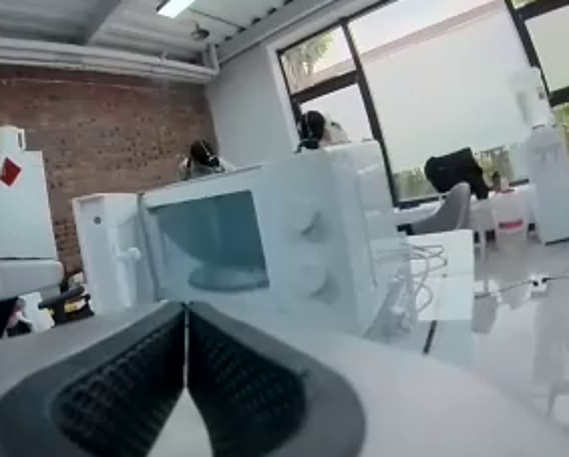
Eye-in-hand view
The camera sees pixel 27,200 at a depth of 1.510 m.
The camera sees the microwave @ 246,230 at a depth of 0.473 m.
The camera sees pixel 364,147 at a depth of 0.480 m.
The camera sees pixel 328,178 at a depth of 0.347 m.
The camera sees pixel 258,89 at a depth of 3.439 m.
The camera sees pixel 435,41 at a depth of 2.701 m.
